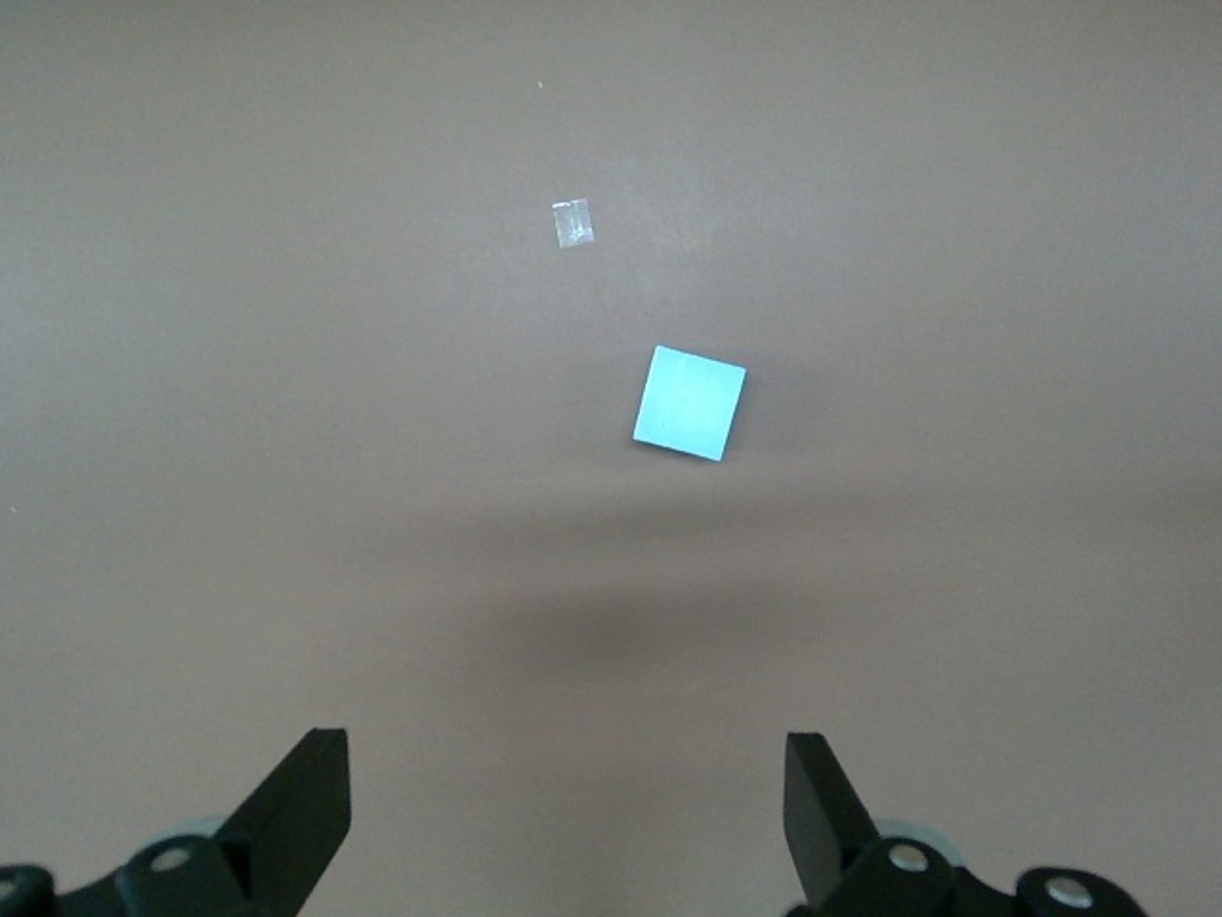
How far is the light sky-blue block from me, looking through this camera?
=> Looks like 0.494 m.
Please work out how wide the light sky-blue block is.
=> Roughly 0.061 m.
